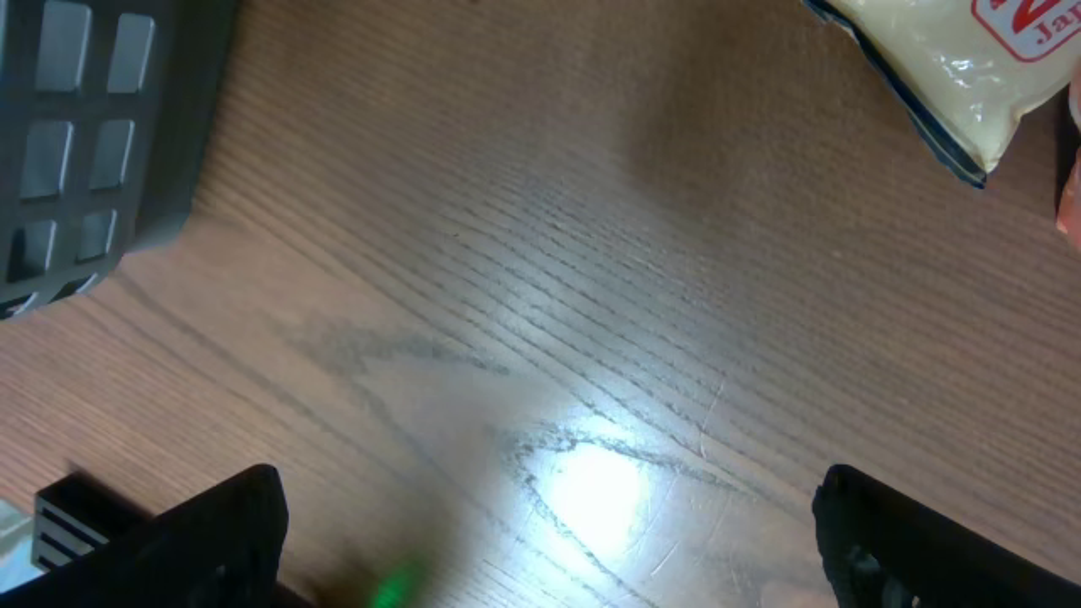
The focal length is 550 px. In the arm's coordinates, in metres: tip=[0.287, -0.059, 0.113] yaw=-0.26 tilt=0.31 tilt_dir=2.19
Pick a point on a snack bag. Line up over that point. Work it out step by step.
Snack bag: at (973, 58)
Where the gripper would land: (618, 312)
Error right in the image ~ 0.086 m
Error up in the image ~ 0.081 m
Image right, in the arm's axes = (cos(yaw), sin(yaw)) = (cos(-0.26), sin(-0.26)) = (0.966, -0.257)
Image up, in the arm's axes = (-sin(yaw), cos(yaw)) = (0.257, 0.966)
Move = error right * image right + error up * image up = 0.086 * (0.966, -0.257) + 0.081 * (0.257, 0.966) = (0.104, 0.056) m
Goal = tip + move = (0.287, -0.059) + (0.104, 0.056) = (0.391, -0.003) m
Length of the move = sqrt(0.104**2 + 0.056**2) = 0.118 m
Lined up already (within 0.02 m)? 0.118 >= 0.02, so no
